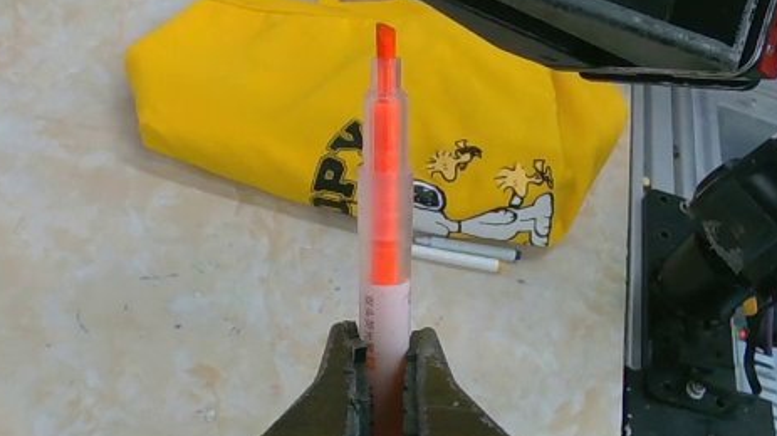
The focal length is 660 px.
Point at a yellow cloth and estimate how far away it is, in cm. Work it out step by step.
Pixel: (249, 84)
Opposite edges: (133, 47), (604, 160)
Size in pixels = √((604 - 133)² + (160 - 47)²) = 484 px
Real size ≈ 38.0 cm
Depth = focal length · real size / size in pixels = 660 · 38.0 / 484 = 51.8 cm
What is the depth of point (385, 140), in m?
0.111
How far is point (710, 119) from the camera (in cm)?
65.3
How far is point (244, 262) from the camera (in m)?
0.456
